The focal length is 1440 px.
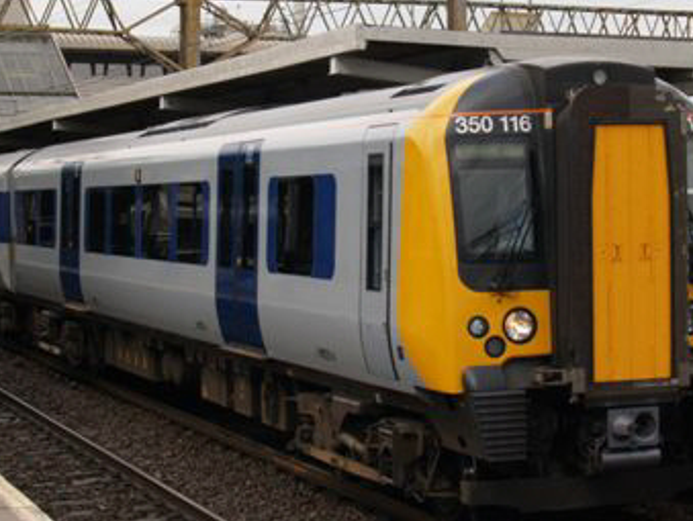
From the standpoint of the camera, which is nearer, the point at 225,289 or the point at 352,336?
the point at 352,336

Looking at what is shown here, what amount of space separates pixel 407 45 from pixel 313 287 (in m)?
3.83

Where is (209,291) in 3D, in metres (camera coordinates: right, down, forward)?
(-1.27, 0.28, 13.33)

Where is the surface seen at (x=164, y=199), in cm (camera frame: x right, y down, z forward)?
(-185, -62, 1464)

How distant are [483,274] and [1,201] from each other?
1485 cm

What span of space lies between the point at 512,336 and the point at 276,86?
865 cm

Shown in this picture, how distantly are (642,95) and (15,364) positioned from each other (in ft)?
44.5

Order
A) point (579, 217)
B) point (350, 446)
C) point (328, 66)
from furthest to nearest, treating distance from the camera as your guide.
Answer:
point (328, 66), point (350, 446), point (579, 217)

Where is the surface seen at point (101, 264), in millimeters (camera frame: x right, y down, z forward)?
(-2904, 48, 17075)

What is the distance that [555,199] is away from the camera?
9.25 m

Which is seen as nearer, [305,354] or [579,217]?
[579,217]

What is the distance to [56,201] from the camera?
1924 centimetres

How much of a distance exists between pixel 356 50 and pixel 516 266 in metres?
4.97

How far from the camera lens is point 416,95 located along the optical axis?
10.0 m

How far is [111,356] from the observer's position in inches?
717

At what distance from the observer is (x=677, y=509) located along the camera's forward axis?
37.0 ft

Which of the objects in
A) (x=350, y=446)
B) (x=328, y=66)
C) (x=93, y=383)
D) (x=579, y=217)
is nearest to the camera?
(x=579, y=217)

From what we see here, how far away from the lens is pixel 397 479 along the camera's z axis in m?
10.1

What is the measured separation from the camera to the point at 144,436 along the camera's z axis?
14.5 meters

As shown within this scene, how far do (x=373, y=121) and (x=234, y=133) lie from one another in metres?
3.11

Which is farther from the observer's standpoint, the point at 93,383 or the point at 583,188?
the point at 93,383

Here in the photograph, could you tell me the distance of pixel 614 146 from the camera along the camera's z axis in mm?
9281

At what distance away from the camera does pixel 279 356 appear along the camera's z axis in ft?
39.3
